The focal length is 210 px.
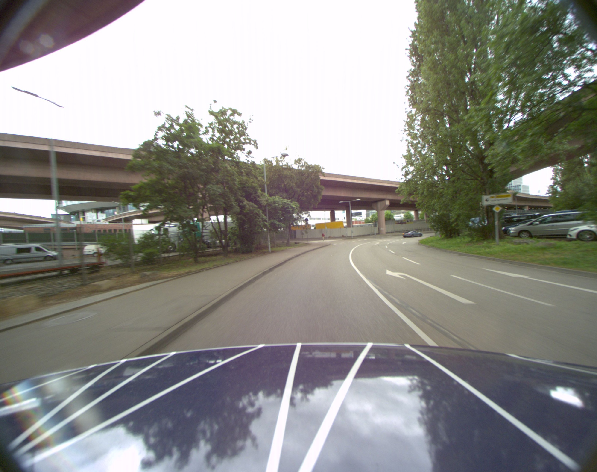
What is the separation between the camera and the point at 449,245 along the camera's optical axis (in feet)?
57.1

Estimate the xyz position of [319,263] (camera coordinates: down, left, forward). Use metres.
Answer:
(1.44, -1.18, 12.23)

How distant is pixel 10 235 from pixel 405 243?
30.5 metres

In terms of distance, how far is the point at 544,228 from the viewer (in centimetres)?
1505

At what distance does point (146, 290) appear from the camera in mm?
6563

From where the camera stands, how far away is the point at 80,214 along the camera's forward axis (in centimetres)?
4119

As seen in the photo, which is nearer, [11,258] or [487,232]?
[11,258]

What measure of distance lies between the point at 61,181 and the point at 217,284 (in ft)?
135

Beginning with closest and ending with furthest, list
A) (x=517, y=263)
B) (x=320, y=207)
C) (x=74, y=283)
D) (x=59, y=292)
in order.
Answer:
(x=59, y=292), (x=74, y=283), (x=517, y=263), (x=320, y=207)

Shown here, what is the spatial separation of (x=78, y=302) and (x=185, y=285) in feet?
8.51

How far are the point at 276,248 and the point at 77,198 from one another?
153 feet

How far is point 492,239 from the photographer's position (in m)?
16.0

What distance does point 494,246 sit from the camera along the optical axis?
47.2ft

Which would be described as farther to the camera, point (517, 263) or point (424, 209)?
point (424, 209)

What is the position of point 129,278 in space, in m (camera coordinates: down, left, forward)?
(1.79, 7.60, 9.35)

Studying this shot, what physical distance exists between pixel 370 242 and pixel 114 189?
5072cm

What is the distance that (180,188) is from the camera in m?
13.2

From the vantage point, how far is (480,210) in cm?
1606

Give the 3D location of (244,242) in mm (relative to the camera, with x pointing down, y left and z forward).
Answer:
(367, 4974, 18906)

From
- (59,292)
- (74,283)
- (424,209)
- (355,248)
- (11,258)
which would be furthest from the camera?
(424,209)

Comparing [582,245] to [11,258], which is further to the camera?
[582,245]

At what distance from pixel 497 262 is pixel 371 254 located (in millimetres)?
6907

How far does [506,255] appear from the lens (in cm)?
1094
